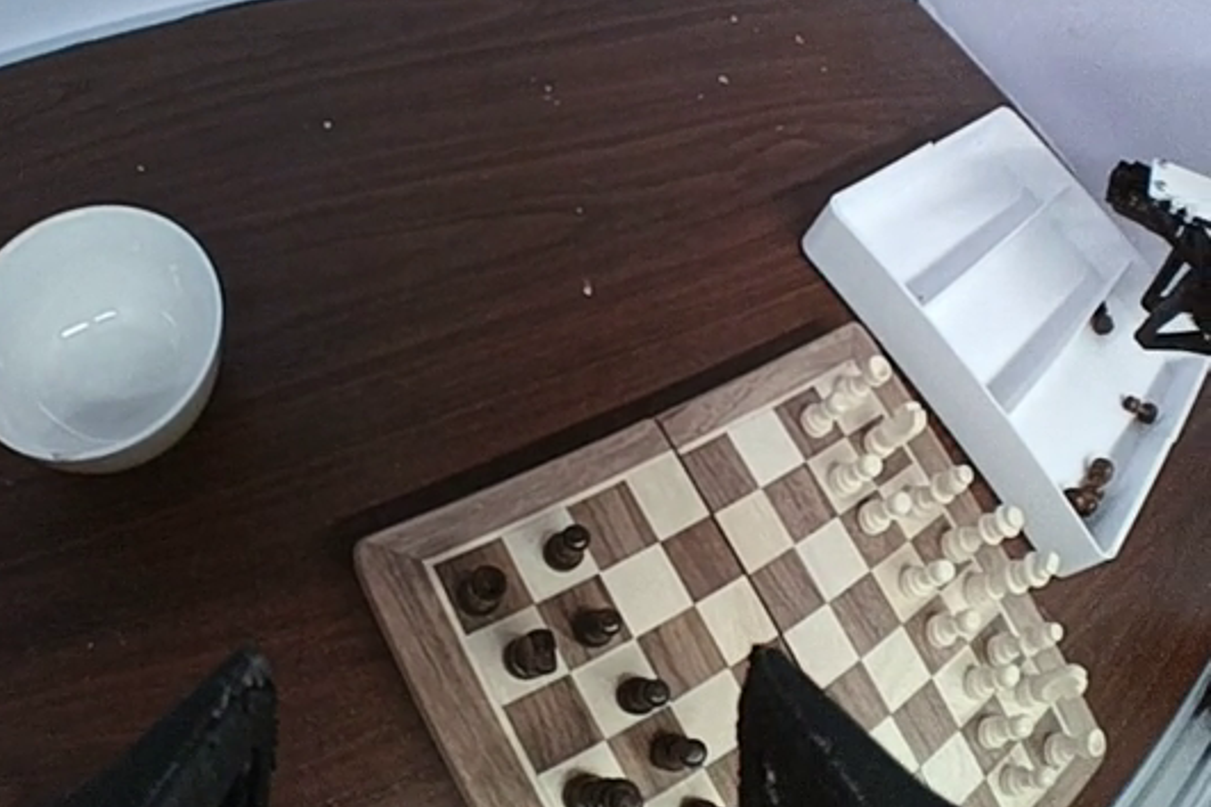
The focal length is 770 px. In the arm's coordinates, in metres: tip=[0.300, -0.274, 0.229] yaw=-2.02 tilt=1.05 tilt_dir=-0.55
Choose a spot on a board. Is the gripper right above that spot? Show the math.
Board: at (726, 550)
Spot straight below the gripper: (417, 741)
Offset right in the image ≈ 0.127 m
Offset up in the image ≈ 0.078 m
Image right, in the arm's axes = (cos(yaw), sin(yaw)) = (cos(-2.02), sin(-2.02)) = (-0.434, -0.901)
Image up, in the arm's axes = (-sin(yaw), cos(yaw)) = (0.901, -0.434)
Move = offset right × image right + offset up × image up = 0.127 × (-0.434, -0.901) + 0.078 × (0.901, -0.434) = (0.015, -0.148) m
New position = tip + move = (0.300, -0.274) + (0.015, -0.148) = (0.315, -0.422) m
Distance to move = √(0.015² + (-0.148)²) = 0.149 m
Lined up (within 0.02 m)? 0.149 ≥ 0.02, so no
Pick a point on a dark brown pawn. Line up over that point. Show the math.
Dark brown pawn: at (641, 694)
Spot straight below the gripper: (417, 741)
Offset right in the image ≈ 0.081 m
Offset up in the image ≈ 0.017 m
Image right, in the arm's axes = (cos(yaw), sin(yaw)) = (cos(-2.02), sin(-2.02)) = (-0.434, -0.901)
Image up, in the arm's axes = (-sin(yaw), cos(yaw)) = (0.901, -0.434)
Move = offset right × image right + offset up × image up = 0.081 × (-0.434, -0.901) + 0.017 × (0.901, -0.434) = (-0.020, -0.080) m
New position = tip + move = (0.300, -0.274) + (-0.020, -0.080) = (0.280, -0.354) m
Distance to move = √((-0.020)² + (-0.080)²) = 0.082 m
Already lined up (within 0.02 m)? 0.082 ≥ 0.02, so no
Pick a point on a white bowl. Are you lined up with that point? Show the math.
White bowl: at (87, 333)
Spot straight below the gripper: (417, 741)
Offset right in the image ≈ -0.162 m
Offset up in the image ≈ 0.155 m
Image right, in the arm's axes = (cos(yaw), sin(yaw)) = (cos(-2.02), sin(-2.02)) = (-0.434, -0.901)
Image up, in the arm's axes = (-sin(yaw), cos(yaw)) = (0.901, -0.434)
Move = offset right × image right + offset up × image up = -0.162 × (-0.434, -0.901) + 0.155 × (0.901, -0.434) = (0.210, 0.079) m
New position = tip + move = (0.300, -0.274) + (0.210, 0.079) = (0.510, -0.195) m
Distance to move = √(0.210² + 0.079²) = 0.224 m
Lined up (within 0.02 m)? 0.224 ≥ 0.02, so no
